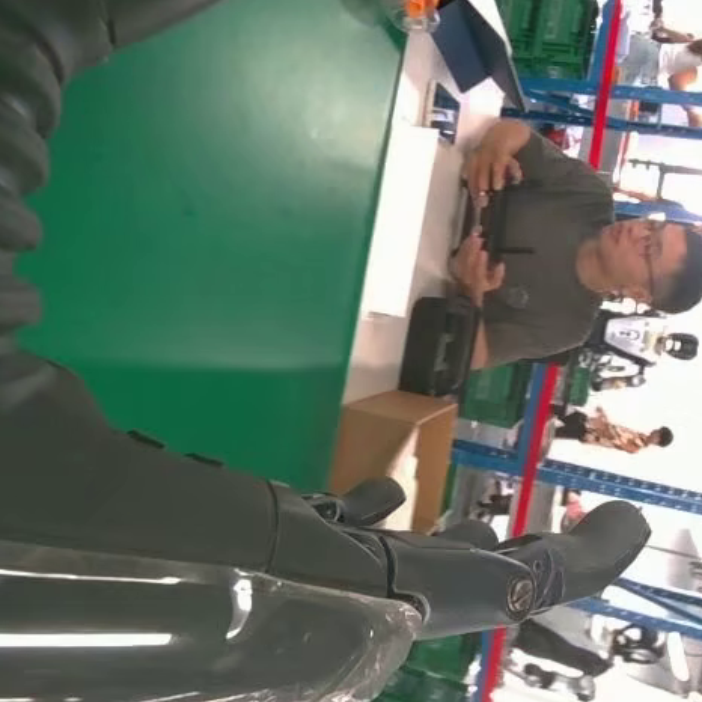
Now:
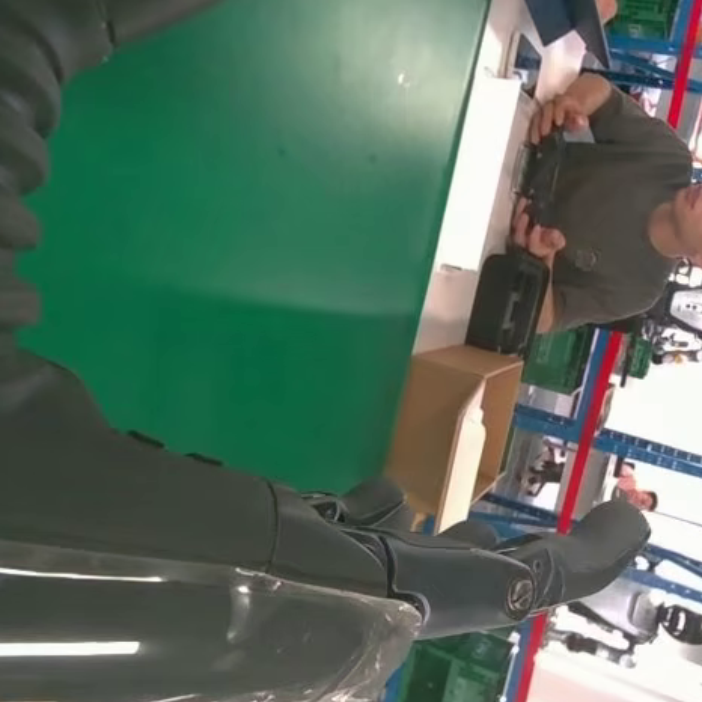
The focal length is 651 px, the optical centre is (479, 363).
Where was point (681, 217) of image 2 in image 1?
[607, 253]
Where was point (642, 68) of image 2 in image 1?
[563, 107]
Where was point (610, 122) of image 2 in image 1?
[533, 165]
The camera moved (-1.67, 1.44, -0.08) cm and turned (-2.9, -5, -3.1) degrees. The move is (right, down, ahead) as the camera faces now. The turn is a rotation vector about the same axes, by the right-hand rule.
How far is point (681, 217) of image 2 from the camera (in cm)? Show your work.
Same point in image 1: (607, 253)
Lens distortion: small
With the camera's turn undone = (607, 253) rotated by (2.9, 5, 3.1) degrees = (676, 225)
Disparity in y = 225 - 217 = 8 px, too small to triangulate
Depth by eye ≈ 121.7 cm
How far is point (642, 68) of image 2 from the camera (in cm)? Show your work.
Same point in image 1: (563, 107)
Lens distortion: small
With the camera's turn undone = (563, 107) rotated by (2.9, 5, 3.1) degrees = (639, 70)
Disparity in x = 639 - 642 = -3 px, too small to triangulate
Depth by eye ≈ 274.0 cm
